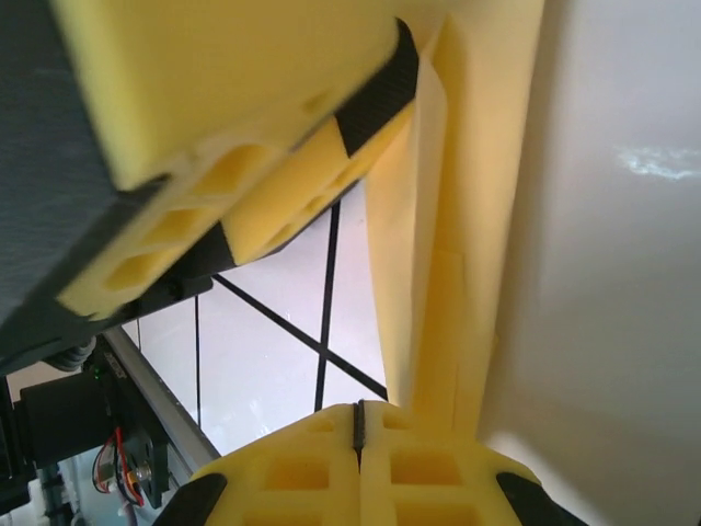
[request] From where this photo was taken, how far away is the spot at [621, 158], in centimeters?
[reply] 7.2 centimeters
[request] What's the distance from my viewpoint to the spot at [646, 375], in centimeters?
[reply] 7.4 centimeters
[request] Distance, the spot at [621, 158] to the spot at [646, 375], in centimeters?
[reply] 3.7 centimeters
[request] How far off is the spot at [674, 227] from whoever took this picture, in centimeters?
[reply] 6.8 centimeters
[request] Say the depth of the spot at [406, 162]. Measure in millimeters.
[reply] 96 millimeters
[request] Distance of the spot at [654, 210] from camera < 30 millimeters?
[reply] no
